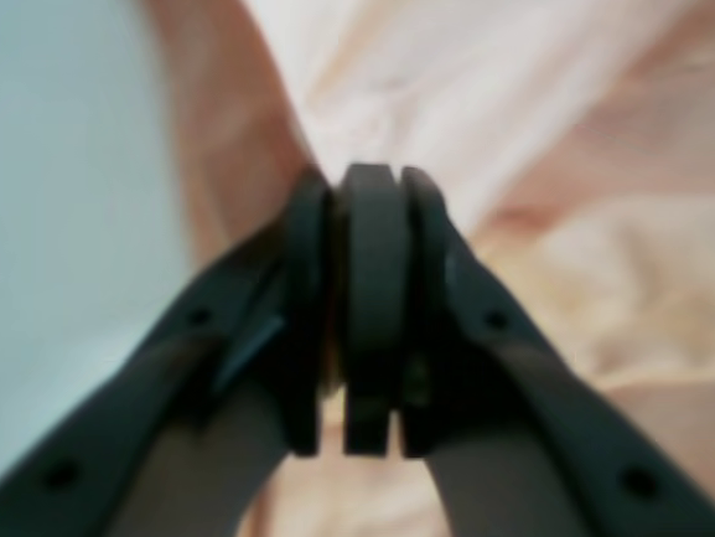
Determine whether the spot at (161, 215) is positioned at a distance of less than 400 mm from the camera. Yes.
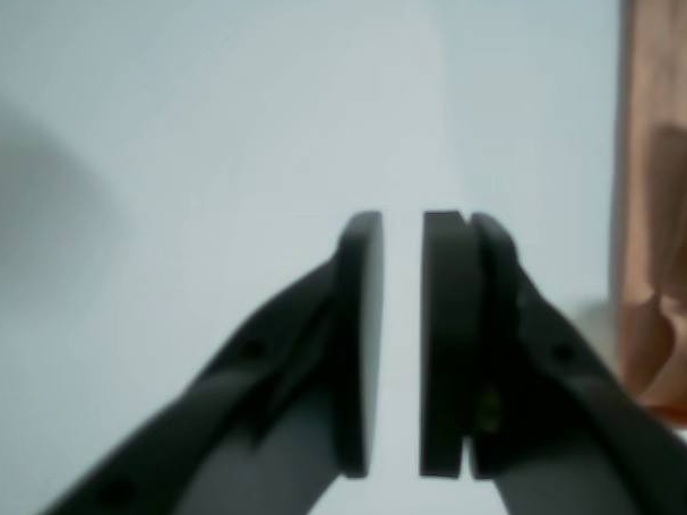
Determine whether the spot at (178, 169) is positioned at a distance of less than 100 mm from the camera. No.
